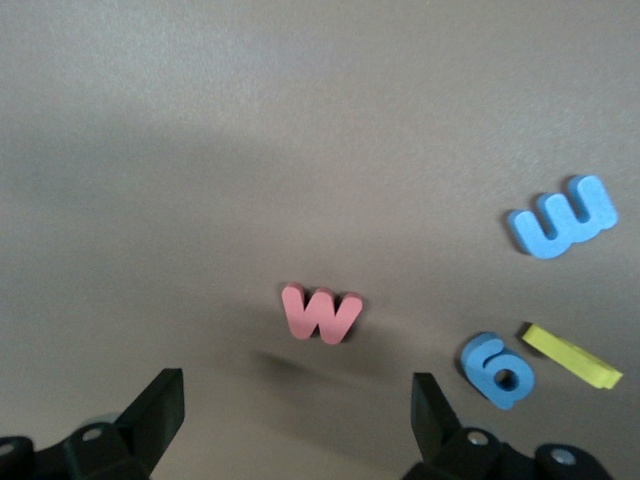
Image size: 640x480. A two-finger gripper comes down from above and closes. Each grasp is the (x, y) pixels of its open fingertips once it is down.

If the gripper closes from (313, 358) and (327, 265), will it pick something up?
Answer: Yes

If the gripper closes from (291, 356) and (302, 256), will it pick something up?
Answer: Yes

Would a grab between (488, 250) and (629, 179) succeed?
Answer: Yes

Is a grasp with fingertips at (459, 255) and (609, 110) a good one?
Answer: No

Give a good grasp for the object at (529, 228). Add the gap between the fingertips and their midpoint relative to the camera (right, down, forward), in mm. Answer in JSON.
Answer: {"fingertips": [[533, 170], [581, 265]], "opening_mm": 47, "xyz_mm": [99, -11, 162]}

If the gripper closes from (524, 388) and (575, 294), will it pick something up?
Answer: Yes

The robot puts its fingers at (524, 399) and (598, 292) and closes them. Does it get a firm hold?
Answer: Yes

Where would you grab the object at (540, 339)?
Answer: [[535, 373], [574, 314]]

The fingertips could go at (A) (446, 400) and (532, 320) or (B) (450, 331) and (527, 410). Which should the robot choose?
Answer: B

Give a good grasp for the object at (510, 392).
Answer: [[462, 291], [526, 437]]

